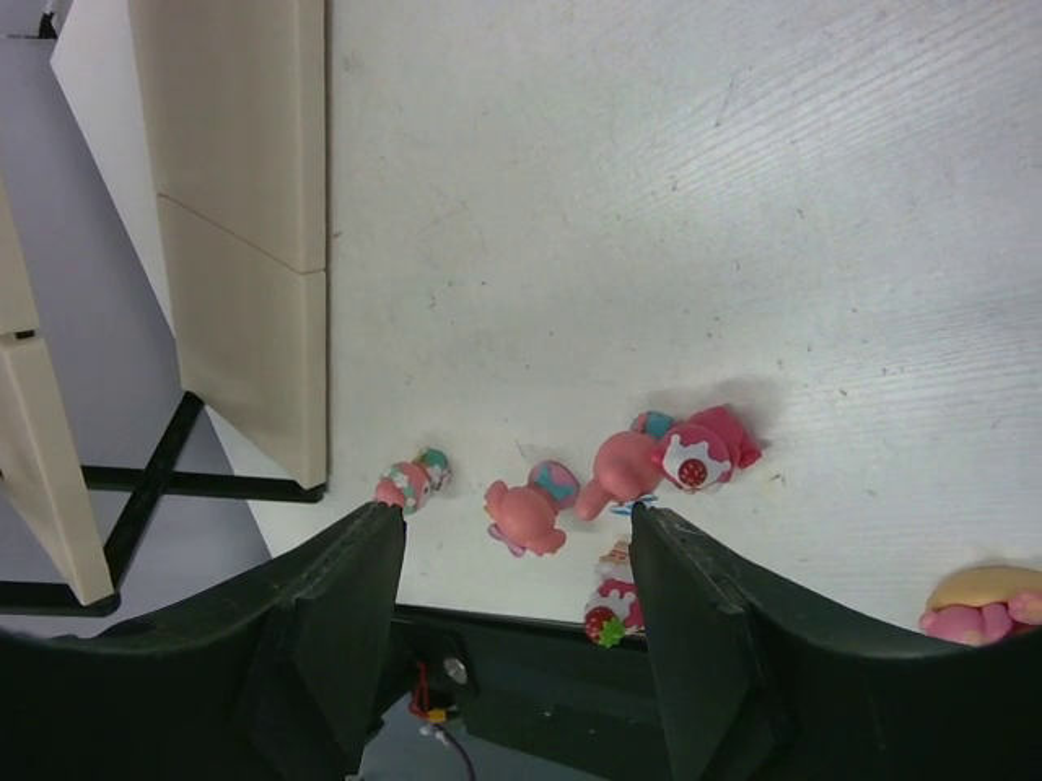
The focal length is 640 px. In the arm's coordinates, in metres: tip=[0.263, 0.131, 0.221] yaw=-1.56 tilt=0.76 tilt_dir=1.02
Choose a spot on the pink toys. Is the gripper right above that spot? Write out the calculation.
Pink toys: pixel (529, 506)
Spot straight below the gripper: (796, 259)
Gap right in the picture: about -0.117 m
Gap up in the picture: about -0.174 m
Picture right, in the arm's axes = (cos(yaw), sin(yaw)) = (cos(-1.56), sin(-1.56)) = (0.011, -1.000)
Picture up, in the arm's axes = (-sin(yaw), cos(yaw)) = (1.000, 0.011)
Move = gap right * picture right + gap up * picture up = -0.117 * (0.011, -1.000) + (-0.174) * (1.000, 0.011) = (-0.175, 0.115) m
Goal = tip + move = (0.263, 0.131) + (-0.175, 0.115) = (0.088, 0.246) m
Distance to move = sqrt((-0.175)^2 + 0.115^2) = 0.209 m
Lined up (within 0.02 m)? 0.209 >= 0.02, so no
